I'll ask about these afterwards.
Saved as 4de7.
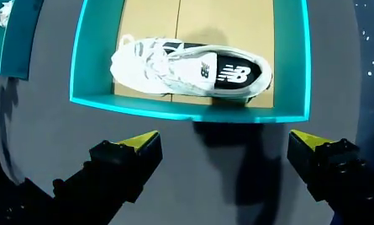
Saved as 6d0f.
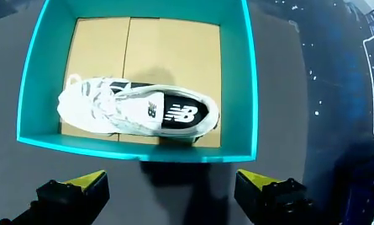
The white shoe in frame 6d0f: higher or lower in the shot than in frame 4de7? Lower
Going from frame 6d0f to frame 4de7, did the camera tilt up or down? Down
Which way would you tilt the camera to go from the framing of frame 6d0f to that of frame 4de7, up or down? Down
